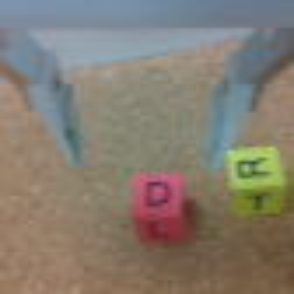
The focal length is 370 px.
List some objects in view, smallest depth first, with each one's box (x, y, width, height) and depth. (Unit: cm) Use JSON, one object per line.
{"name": "red letter cube", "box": [130, 175, 56, 67], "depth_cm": 24.3}
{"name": "yellow-green letter cube", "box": [228, 147, 59, 70], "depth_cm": 24.5}

